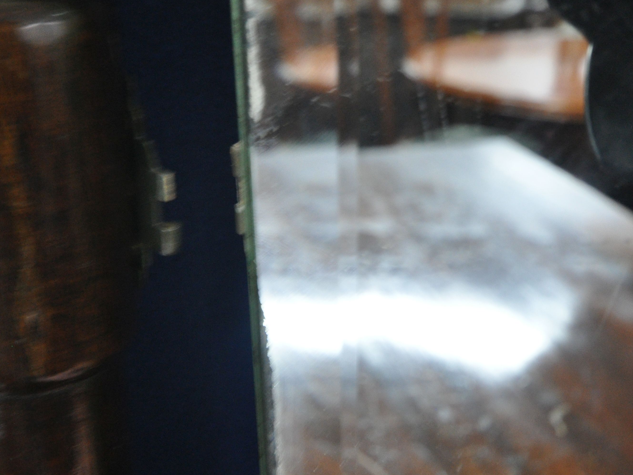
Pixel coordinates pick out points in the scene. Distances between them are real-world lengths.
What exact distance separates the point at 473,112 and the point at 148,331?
815mm

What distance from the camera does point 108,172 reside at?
222 millimetres

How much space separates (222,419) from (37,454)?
0.58ft

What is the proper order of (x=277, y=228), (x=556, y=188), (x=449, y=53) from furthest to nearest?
(x=556, y=188)
(x=449, y=53)
(x=277, y=228)

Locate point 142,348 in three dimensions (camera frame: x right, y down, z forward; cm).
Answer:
(-9, 6, 38)

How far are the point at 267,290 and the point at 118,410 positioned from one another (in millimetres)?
92

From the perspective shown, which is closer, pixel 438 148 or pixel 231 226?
pixel 231 226

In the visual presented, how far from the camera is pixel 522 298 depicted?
147 cm

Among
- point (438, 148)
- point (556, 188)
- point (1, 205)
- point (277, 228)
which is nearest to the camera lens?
point (1, 205)

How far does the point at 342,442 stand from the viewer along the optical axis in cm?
37

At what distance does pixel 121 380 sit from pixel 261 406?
7 cm

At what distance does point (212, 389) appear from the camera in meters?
0.40

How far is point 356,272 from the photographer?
39cm

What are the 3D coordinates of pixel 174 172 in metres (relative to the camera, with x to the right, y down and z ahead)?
(-0.07, -0.03, 0.37)

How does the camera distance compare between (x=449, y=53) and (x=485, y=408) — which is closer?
(x=449, y=53)

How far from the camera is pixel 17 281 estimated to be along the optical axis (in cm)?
21

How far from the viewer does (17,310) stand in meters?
0.21

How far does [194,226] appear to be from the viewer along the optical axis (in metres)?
0.38

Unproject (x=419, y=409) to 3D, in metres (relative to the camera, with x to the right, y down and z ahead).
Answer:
(0.16, 0.26, 1.12)

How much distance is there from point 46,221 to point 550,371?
1.19 metres

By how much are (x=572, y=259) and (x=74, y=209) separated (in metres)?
1.51

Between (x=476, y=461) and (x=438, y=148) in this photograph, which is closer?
(x=476, y=461)

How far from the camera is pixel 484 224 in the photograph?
1707 mm
